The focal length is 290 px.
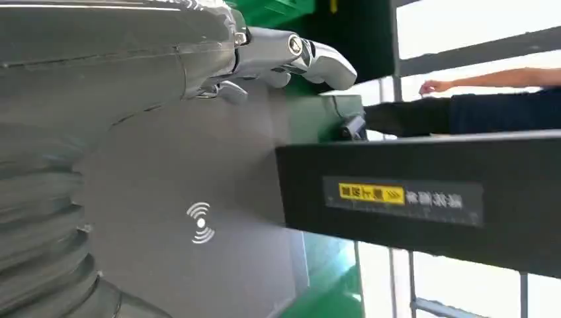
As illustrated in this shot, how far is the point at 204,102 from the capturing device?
0.275m

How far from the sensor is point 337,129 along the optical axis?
1.424 feet

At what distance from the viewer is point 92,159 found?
205 millimetres

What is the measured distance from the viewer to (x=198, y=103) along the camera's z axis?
270 millimetres
